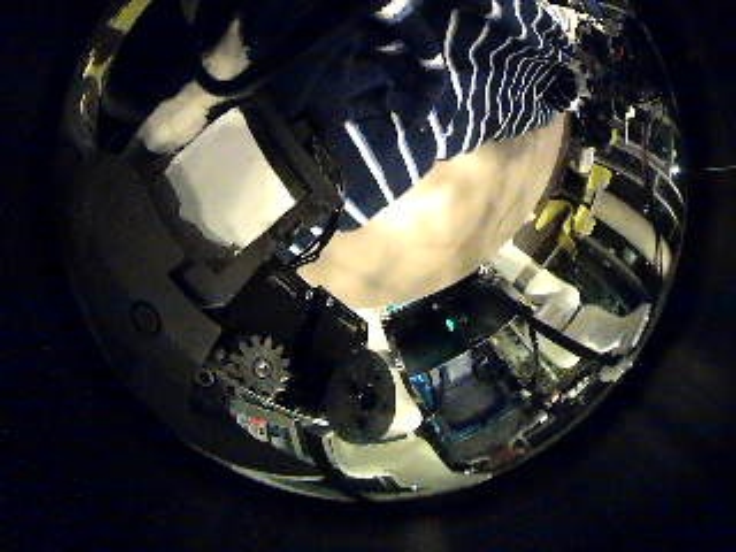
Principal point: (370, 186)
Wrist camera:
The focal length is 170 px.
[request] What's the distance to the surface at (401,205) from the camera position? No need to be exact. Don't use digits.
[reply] Twenty-three centimetres.
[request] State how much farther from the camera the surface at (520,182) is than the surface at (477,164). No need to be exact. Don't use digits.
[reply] Five centimetres.
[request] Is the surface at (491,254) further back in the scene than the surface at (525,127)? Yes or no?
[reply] Yes.
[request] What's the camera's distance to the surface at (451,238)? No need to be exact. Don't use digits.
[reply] Twenty-eight centimetres.
